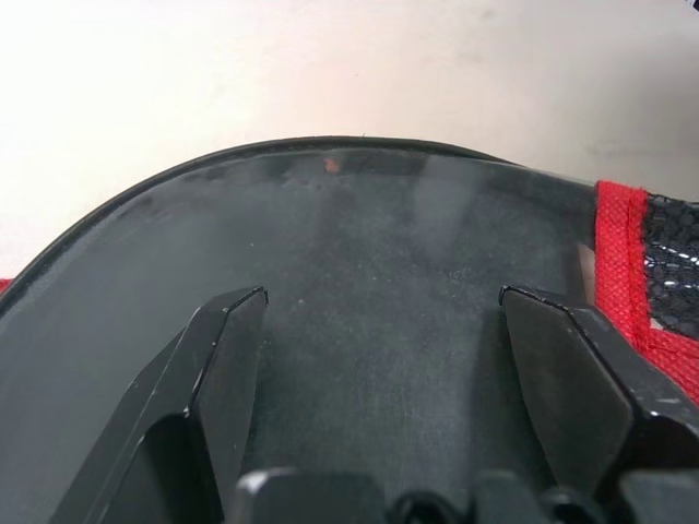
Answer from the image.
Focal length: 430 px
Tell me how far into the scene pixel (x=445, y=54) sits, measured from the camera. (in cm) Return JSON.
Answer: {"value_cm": 17.8}
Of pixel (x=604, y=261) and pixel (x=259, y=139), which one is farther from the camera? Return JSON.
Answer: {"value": "pixel (x=259, y=139)"}
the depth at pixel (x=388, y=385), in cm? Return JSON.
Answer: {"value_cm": 10.1}
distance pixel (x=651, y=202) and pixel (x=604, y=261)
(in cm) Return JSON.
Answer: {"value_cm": 2.1}
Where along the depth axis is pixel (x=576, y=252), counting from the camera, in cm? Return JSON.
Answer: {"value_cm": 11.6}
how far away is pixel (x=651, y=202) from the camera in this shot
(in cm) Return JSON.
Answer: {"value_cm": 11.4}
